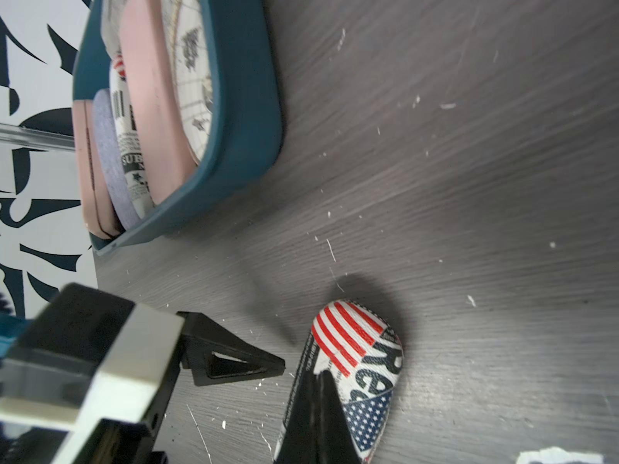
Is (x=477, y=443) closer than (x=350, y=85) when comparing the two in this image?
Yes

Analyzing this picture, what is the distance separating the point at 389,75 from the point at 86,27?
36.7 centimetres

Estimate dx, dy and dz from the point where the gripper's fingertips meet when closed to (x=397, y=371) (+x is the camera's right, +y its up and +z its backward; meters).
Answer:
(0.045, -0.022, -0.050)

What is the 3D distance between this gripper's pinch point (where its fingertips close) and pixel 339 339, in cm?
5.7

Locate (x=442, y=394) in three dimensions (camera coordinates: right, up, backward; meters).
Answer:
(0.078, -0.088, -0.147)

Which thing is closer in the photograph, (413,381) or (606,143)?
(606,143)

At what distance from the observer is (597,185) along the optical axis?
0.10 m

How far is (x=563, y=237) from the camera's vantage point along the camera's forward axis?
11.0 centimetres

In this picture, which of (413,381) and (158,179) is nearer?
(413,381)

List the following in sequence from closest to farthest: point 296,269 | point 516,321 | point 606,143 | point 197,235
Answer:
point 606,143, point 516,321, point 296,269, point 197,235

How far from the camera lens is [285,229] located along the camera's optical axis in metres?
0.23

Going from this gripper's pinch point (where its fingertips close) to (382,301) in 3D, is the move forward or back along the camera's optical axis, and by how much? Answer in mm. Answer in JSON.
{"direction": "forward", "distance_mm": 75}

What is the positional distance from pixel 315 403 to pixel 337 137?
0.16 m

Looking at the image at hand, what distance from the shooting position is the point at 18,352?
8.5cm

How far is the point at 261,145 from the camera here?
191 mm

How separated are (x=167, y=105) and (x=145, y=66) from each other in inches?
1.67

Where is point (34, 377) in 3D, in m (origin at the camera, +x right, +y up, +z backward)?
(-0.089, -0.044, -0.087)

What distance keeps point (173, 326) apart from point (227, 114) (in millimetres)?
112

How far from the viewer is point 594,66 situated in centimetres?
10.1

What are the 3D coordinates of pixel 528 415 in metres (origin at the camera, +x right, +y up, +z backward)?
(0.106, -0.083, -0.121)

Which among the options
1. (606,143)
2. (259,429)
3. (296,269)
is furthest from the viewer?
(259,429)

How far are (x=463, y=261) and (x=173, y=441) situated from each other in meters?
0.51

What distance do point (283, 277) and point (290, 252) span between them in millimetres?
23

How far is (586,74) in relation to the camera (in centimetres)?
10.3

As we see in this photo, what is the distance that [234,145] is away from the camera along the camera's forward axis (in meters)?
0.17

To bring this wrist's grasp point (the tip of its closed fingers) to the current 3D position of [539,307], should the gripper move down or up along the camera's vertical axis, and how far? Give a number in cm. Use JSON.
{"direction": "up", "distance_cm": 1.8}

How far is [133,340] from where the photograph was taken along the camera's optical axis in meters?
0.10
